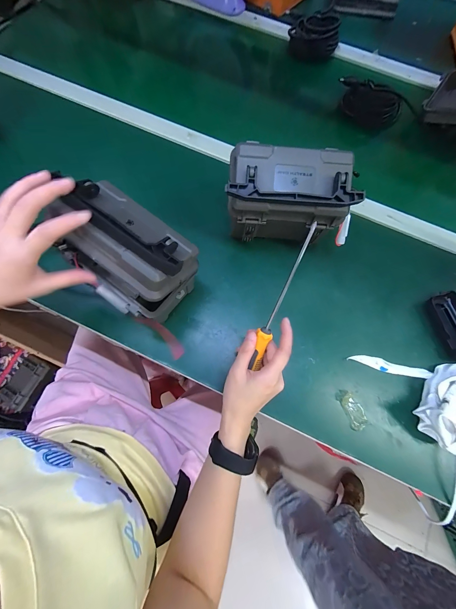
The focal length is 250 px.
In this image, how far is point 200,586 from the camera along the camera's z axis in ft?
0.948

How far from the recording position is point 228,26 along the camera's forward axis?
2.189ft

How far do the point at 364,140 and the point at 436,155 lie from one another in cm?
15.8

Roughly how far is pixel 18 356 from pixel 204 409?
81.6 cm

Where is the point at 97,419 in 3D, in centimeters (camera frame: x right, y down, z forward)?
(-22.8, 20.2, 44.0)

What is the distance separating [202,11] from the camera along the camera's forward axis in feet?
2.208

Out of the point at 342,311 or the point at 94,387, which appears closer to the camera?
the point at 342,311

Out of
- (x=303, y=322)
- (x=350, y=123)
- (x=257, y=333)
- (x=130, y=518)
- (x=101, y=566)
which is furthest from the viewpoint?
(x=350, y=123)

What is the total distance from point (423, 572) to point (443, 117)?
0.980m

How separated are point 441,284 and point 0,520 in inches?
24.32

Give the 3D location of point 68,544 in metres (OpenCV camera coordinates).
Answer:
(-0.116, 0.175, 0.183)

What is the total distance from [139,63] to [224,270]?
77.0 centimetres

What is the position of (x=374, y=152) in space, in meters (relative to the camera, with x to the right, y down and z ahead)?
(0.359, -0.371, 0.615)

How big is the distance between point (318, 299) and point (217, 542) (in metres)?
0.366

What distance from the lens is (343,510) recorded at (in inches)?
33.74

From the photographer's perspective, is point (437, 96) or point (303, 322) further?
point (437, 96)

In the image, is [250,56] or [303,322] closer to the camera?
[303,322]

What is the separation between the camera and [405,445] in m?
0.361

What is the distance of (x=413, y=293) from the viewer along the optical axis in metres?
0.434

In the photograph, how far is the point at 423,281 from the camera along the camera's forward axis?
438 millimetres

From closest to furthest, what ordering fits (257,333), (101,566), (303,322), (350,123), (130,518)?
(101,566)
(130,518)
(257,333)
(303,322)
(350,123)

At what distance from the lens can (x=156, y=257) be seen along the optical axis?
260 mm

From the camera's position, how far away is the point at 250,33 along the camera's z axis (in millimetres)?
662
